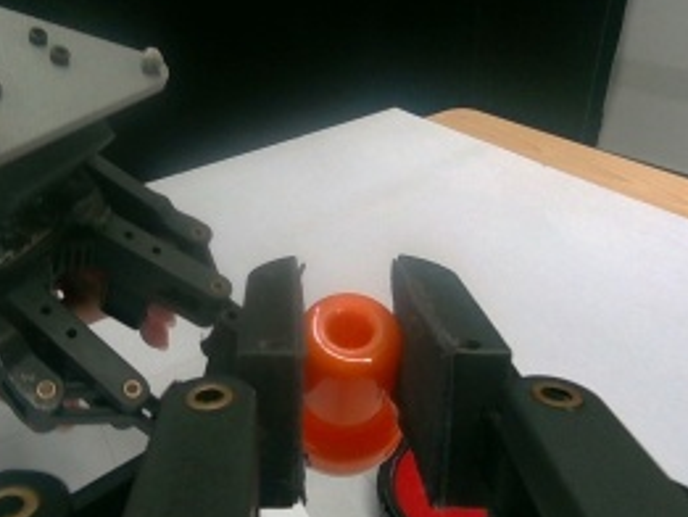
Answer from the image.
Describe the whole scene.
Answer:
Two dark gripper jaws are on either side of a glossy orange object, with part of something red and black below it. A white surface with a wooden edge stretches out behind them, and the background is mostly dark. On the left there is another dark mechanical linkage with a pale plate above it, and what look like fingertips are partly visible behind it.
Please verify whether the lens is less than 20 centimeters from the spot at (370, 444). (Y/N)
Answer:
Y
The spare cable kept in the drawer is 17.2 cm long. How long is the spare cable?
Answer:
17.2 cm
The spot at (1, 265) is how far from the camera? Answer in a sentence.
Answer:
Seen from the camera, the spot at (1, 265) lies at a depth of 15.1 centimeters.
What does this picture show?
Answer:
It shows a close view of a dark robotic gripper with a shiny orange object between its jaws, over a white surface.
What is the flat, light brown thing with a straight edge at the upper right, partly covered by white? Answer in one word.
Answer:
Table
